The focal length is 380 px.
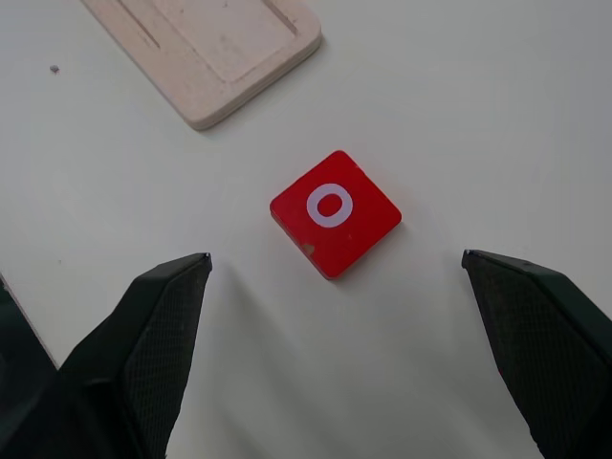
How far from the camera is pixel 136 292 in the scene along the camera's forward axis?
7.1cm

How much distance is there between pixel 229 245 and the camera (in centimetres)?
12.4

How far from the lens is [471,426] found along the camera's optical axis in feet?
0.350

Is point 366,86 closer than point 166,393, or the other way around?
point 166,393

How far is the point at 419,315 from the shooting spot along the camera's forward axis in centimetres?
11.8

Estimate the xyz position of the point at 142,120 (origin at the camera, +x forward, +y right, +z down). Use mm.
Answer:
(138, -58, -40)

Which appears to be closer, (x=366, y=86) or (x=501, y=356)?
(x=501, y=356)

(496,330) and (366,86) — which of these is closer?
(496,330)

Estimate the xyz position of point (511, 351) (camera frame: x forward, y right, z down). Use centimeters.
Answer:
(7.9, 4.4, 2.6)

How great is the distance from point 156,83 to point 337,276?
0.096 meters

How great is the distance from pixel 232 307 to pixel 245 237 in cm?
2.3

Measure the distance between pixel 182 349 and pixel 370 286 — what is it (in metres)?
0.063

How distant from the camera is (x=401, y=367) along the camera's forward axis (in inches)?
4.48

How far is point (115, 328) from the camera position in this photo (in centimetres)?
6.2

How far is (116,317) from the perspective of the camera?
0.212 feet

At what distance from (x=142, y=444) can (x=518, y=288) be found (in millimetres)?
76

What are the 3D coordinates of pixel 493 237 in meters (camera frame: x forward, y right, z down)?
(0.125, 0.064, 0.003)

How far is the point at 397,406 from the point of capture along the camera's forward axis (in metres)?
0.110

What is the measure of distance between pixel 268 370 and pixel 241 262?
0.034m

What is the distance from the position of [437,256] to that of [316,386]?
0.184ft

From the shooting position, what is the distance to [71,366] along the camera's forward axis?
5.7cm
